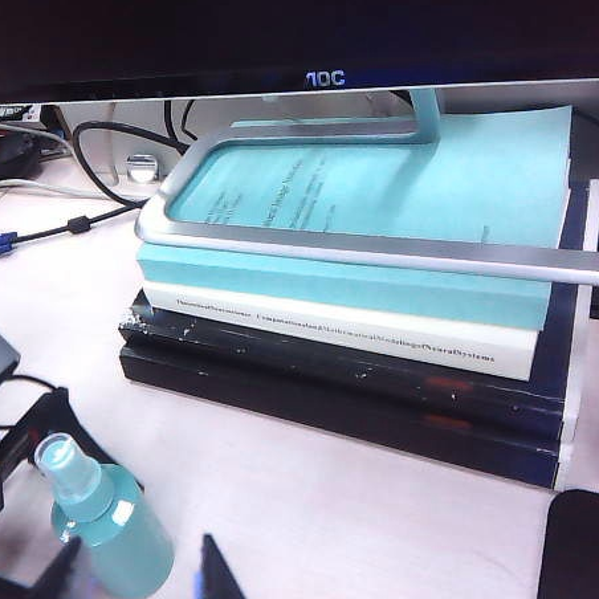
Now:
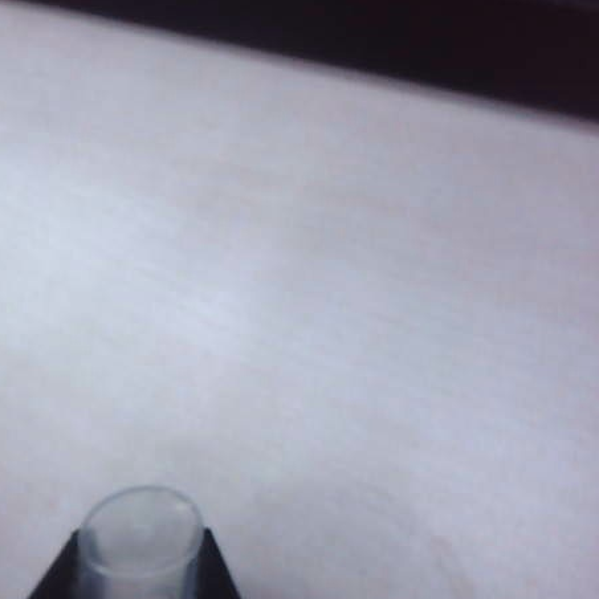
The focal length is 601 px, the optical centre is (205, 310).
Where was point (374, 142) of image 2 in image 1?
[297, 453]
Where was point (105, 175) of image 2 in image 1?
[189, 469]
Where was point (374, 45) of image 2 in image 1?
[295, 413]
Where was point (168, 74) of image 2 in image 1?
[213, 421]
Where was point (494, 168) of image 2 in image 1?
[343, 465]
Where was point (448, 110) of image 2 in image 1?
[326, 439]
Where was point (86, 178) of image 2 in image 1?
[181, 470]
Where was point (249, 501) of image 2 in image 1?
out of view
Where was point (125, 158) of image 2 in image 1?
[197, 461]
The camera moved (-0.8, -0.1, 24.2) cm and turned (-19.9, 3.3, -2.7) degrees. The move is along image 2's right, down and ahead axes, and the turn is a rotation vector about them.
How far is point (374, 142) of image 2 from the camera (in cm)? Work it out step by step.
Match in image 1: (297, 453)
Lens distortion: small
Corrected for the turn = (297, 453) rotated by (19.9, -3.3, 2.7) degrees = (258, 244)
Disparity in x = 258 - 374 = -116 px
Pixels from centre = 258 - 205 = 53 px
Depth = (focal length × move right - pixels from centre × move ahead) / disparity = (601 × (-0.8) - 53 × 24.2) / (-116) = (-480.8 - 1282.6) / (-116) = -1763.4 / (-116) = 15.2 cm
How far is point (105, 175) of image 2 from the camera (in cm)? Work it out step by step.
Match in image 1: (189, 469)
Lens distortion: small
Corrected for the turn = (189, 469) rotated by (19.9, -3.3, 2.7) degrees = (153, 255)
Disparity in y = 255 - 175 = 80 px
Pixels from centre = 255 - 310 = -55 px
Depth = (focal length × move down - pixels from centre × move ahead) / disparity = (601 × (-0.1) - (-55) × 24.2) / 80 = (-60.1 - (-1331)) / 80 = 1270.9 / 80 = 15.9 cm
